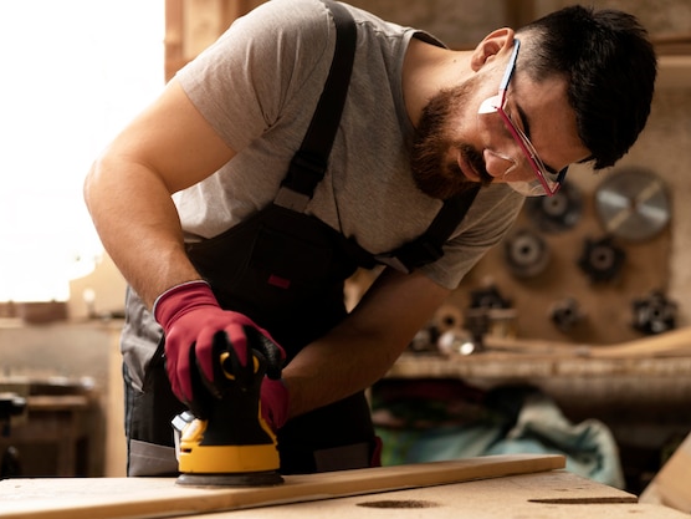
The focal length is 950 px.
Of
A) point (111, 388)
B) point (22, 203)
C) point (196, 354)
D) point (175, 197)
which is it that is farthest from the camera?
point (22, 203)

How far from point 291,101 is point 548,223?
2.68 meters

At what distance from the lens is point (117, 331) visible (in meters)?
3.65

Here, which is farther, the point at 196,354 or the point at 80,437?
the point at 80,437

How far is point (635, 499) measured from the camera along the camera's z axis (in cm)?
132

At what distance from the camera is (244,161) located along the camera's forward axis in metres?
1.69

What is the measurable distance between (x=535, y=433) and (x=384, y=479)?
210 centimetres

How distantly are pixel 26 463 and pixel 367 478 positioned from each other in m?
2.99

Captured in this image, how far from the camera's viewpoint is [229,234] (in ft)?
5.69

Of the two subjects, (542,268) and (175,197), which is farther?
(542,268)

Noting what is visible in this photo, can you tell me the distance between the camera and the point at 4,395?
2.44 m

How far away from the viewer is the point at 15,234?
4252 millimetres

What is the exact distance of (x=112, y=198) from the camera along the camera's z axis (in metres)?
1.46

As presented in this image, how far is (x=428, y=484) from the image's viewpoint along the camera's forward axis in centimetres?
147

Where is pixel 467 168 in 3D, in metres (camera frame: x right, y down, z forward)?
(0.22, -0.16, 1.68)

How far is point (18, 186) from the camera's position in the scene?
4272 millimetres

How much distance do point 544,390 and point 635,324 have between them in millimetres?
478

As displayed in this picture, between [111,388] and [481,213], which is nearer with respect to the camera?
[481,213]

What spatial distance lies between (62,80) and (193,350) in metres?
3.38

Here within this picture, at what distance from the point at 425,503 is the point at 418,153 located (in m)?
0.68

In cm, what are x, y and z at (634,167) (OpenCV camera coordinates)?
(126, -40, 413)

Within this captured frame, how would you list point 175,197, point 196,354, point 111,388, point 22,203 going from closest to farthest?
point 196,354
point 175,197
point 111,388
point 22,203

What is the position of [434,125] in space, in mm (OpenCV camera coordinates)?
(157, -238, 1679)
